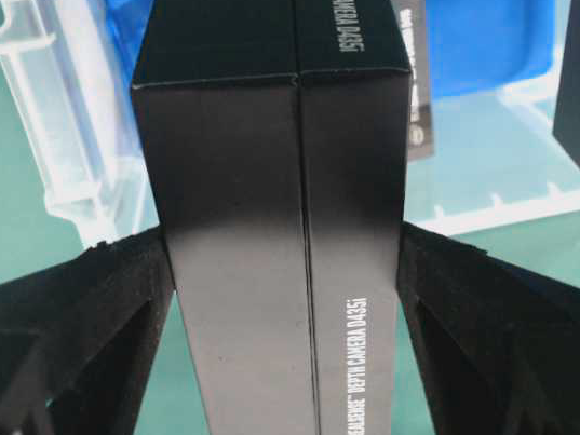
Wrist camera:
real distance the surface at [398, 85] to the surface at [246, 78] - 28 mm
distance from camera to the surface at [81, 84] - 310 mm
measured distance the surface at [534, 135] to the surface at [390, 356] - 285 mm
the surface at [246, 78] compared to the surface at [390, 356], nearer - the surface at [246, 78]
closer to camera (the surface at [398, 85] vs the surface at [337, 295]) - the surface at [398, 85]
